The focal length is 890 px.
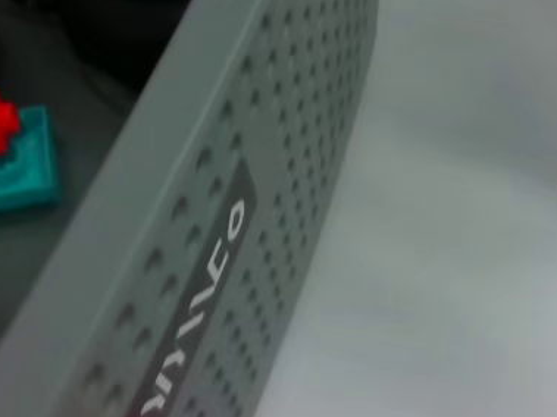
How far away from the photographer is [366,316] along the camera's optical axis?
27.4 centimetres

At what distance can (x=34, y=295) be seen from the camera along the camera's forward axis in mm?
113

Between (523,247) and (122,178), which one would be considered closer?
(122,178)

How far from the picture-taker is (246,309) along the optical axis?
0.207m

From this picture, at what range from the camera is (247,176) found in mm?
177

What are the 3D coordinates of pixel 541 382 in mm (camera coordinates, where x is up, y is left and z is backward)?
(-51, -77, -260)

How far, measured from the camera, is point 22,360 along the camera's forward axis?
0.358ft

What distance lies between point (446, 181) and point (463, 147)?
15 mm

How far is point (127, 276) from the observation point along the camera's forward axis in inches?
4.59

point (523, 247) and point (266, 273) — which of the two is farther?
point (523, 247)

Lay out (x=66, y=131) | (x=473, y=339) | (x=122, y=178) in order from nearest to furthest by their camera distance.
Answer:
(x=122, y=178) → (x=473, y=339) → (x=66, y=131)

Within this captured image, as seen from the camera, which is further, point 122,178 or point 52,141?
point 52,141

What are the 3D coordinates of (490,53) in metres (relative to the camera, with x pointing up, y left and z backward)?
(0.055, -0.075, -0.319)

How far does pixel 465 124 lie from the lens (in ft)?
1.001

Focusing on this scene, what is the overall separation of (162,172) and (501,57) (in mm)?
224

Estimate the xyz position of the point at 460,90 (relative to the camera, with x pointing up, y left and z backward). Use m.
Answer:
(0.041, -0.064, -0.312)

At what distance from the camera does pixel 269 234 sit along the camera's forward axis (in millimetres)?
209

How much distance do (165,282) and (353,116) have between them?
0.533 ft

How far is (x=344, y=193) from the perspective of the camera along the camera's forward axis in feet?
0.968

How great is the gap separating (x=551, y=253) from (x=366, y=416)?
0.079 m

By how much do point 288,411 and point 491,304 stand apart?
0.231 feet

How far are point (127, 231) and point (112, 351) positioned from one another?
0.086 feet

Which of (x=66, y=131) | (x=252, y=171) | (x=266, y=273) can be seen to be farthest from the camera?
(x=66, y=131)
